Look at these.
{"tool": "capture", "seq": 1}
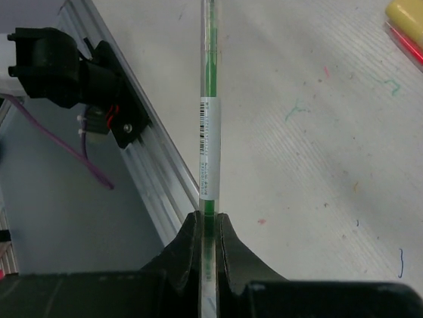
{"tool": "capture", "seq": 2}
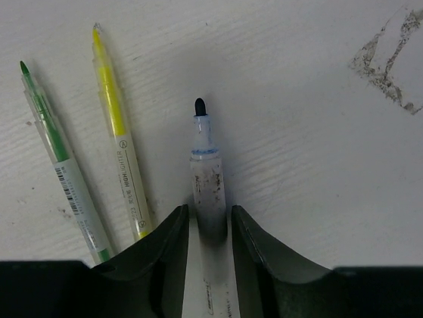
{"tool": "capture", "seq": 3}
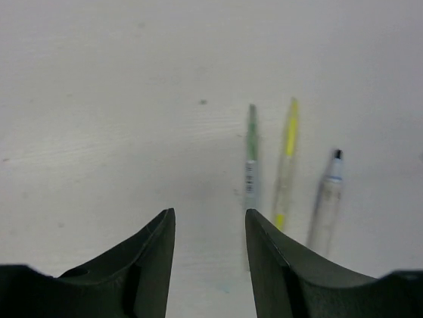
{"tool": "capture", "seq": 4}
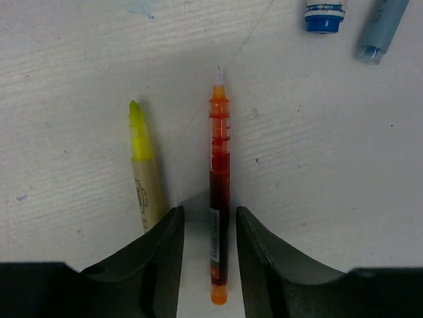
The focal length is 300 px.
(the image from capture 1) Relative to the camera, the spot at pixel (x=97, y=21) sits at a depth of 545 millimeters.
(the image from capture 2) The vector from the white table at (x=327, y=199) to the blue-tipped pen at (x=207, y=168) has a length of 68 millimeters.
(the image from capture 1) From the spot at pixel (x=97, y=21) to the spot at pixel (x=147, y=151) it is 290 millimeters.
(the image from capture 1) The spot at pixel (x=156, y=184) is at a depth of 420 millimeters.
